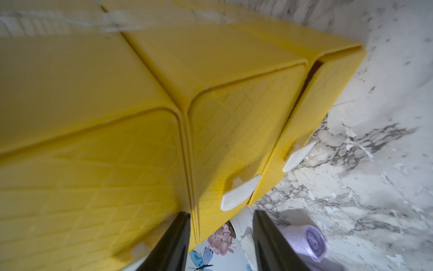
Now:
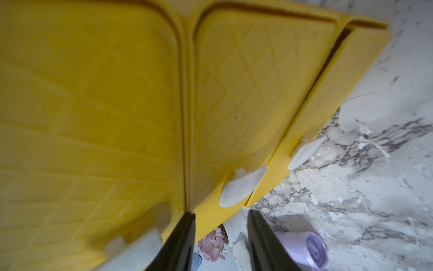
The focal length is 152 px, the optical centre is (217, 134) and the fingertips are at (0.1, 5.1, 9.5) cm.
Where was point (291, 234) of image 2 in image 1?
[292, 227]
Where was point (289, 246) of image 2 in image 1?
[291, 239]
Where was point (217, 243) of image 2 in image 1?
[225, 238]
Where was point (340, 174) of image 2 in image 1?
[332, 172]
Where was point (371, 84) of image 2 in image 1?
[353, 92]
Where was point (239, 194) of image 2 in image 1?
[238, 199]
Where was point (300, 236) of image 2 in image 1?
[300, 229]
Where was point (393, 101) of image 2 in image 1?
[372, 108]
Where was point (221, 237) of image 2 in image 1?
[228, 232]
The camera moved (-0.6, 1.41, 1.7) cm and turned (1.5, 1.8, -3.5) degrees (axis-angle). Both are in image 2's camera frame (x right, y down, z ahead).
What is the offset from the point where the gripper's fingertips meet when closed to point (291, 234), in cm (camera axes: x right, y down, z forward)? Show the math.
In image 1: (292, 227)
Lens distortion: small, but non-square pixels can throw off triangulation
Depth ≈ 21.8 cm
Right of the camera ≈ 10.7 cm
Down from the camera ≈ 13.3 cm
Offset = (right, down, depth) - fingertips = (10.7, 13.3, 21.8) - (0.1, 5.1, 9.5) = (10.6, 8.2, 12.3) cm
Would closing now pinch that exact spot? no
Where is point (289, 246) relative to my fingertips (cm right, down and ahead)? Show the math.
In image 1: (291, 239)
Lens distortion: small
With the camera's turn undone = (291, 239) rotated by (-1.5, -1.8, 3.5) degrees = (280, 248)
Shift in x = 280 - 289 = -9 px, too small to triangulate
Depth ≈ 21.3 cm
Right of the camera ≈ 10.2 cm
Down from the camera ≈ 14.7 cm
Offset = (right, down, depth) - fingertips = (10.2, 14.7, 21.3) - (0.1, 5.1, 9.5) = (10.1, 9.6, 11.8) cm
Would closing now pinch that exact spot? no
